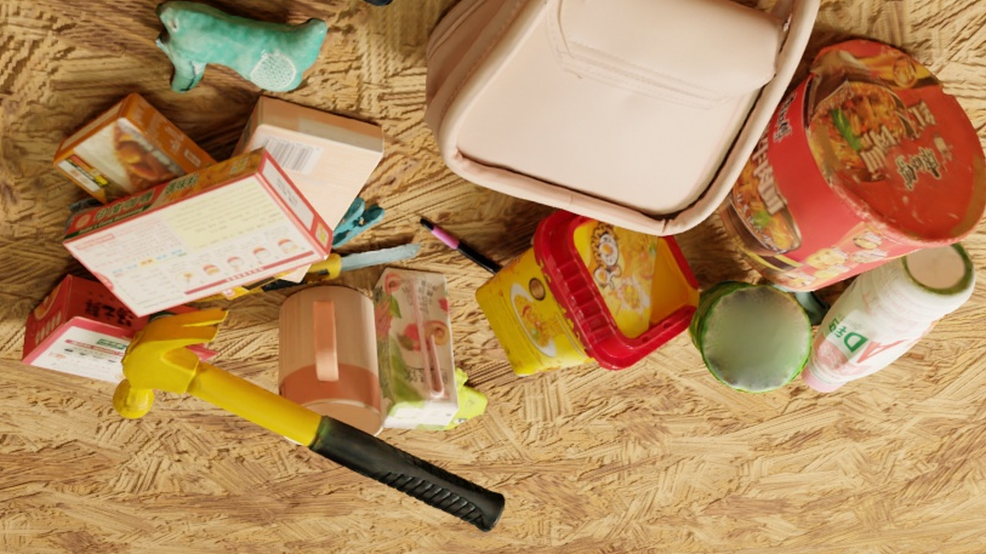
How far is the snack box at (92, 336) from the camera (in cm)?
85.7
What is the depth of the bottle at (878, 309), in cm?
89.5
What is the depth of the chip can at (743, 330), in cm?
81.0
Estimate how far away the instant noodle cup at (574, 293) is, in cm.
79.8
